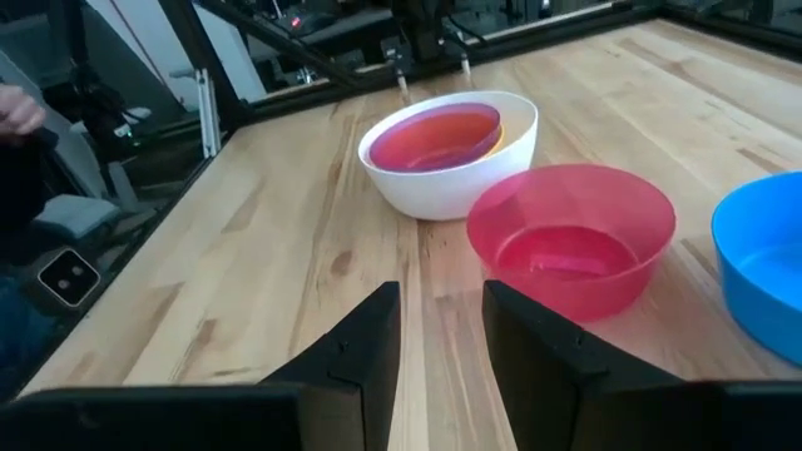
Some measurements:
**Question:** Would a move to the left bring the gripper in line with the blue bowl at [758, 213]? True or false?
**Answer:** False.

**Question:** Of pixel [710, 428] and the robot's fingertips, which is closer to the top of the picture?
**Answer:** The robot's fingertips.

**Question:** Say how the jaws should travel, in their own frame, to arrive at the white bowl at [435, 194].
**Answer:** Right by 1.0cm; down by 3.2cm; forward by 20.8cm.

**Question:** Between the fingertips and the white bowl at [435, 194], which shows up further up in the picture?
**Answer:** The white bowl at [435, 194].

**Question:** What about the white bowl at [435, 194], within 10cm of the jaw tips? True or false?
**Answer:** False.

